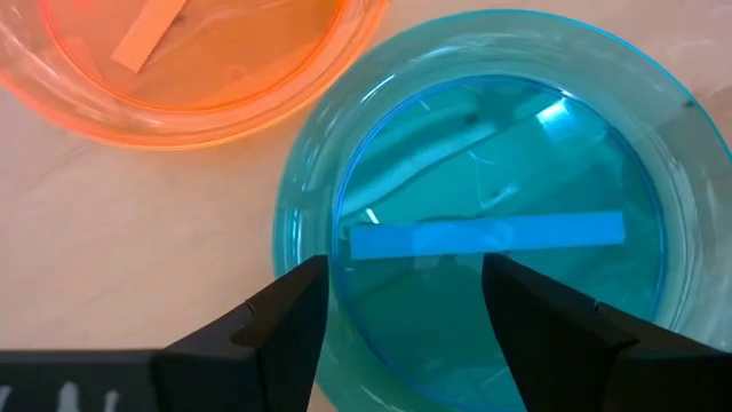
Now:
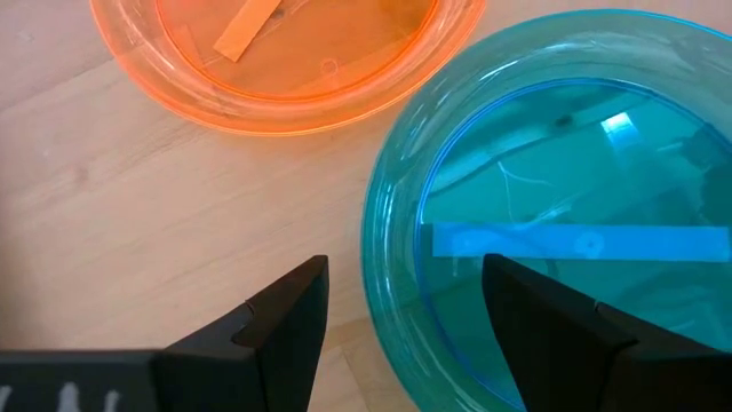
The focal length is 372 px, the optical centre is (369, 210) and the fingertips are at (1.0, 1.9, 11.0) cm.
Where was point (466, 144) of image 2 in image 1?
[381, 145]
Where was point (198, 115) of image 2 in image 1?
[96, 131]
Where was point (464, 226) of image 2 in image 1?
[381, 227]
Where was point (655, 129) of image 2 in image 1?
[556, 122]
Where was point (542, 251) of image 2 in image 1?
[459, 246]
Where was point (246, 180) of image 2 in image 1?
[156, 196]
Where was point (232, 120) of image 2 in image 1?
[134, 135]
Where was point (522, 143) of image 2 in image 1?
[434, 142]
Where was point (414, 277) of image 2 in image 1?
[331, 281]
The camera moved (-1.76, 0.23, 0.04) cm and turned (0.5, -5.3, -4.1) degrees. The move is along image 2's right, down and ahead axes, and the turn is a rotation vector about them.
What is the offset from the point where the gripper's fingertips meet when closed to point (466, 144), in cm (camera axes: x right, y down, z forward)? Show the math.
Match in image 1: (381, 145)
Lens distortion: small
Without the rotation = (381, 145) rotated by (-0.5, 5.3, 4.1) degrees = (420, 150)
Shift in x = 420 − 466 = -46 px
Pixels from centre = 420 − 369 = 51 px
Depth = (focal length × move right − pixels from centre × move ahead) / shift = (372 × (-1.76) − 51 × 0.04) / (-46) = (-654.72 − 2.04) / (-46) = -656.76 / (-46) = 14.3 cm
Right of the camera = (x − centre x) × depth / focal length = (466 − 369) × 14.3 / 372 = 3.7 cm
Down from the camera = (y − centre y) × depth / focal length = (144 − 210) × 14.3 / 372 = -2.5 cm
Offset = (right, down, depth) − fingertips = (3.7, -2.5, 14.3) − (1.0, 1.9, 11.0) = (2.7, -4.4, 3.3) cm
Between the fingers? no
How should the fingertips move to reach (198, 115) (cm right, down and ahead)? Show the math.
Match in image 1: (96, 131)
Lens distortion: small
Without the rotation = (96, 131) rotated by (-0.5, 5.3, 4.1) degrees = (152, 122)
Shift in x = 152 − 198 = -46 px
Pixels from centre = 152 − 369 = -217 px
Depth = (focal length × move right − pixels from centre × move ahead) / shift = (372 × (-1.76) − (-217) × 0.04) / (-46) = (-654.72 − (-8.68)) / (-46) = -646.04 / (-46) = 14.0 cm
Right of the camera = (x − centre x) × depth / focal length = (198 − 369) × 14.0 / 372 = -6.4 cm
Down from the camera = (y − centre y) × depth / focal length = (115 − 210) × 14.0 / 372 = -3.6 cm
Offset = (right, down, depth) − fingertips = (-6.4, -3.6, 14.0) − (1.0, 1.9, 11.0) = (-7.4, -5.5, 3.0) cm
Between the fingers? no
